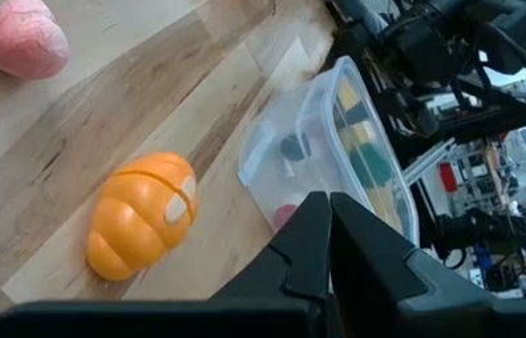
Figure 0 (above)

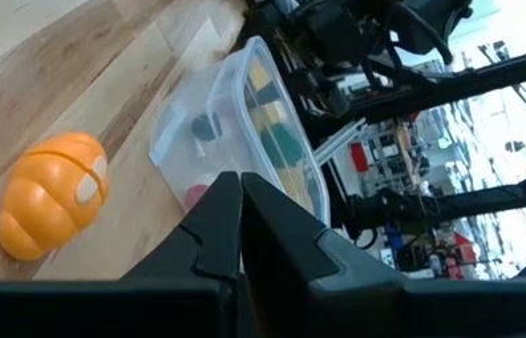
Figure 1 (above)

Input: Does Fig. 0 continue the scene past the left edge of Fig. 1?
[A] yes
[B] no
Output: [A]
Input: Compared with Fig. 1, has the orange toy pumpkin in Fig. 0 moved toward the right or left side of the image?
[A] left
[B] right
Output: [B]
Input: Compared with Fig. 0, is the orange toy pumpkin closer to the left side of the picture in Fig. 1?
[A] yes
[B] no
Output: [A]
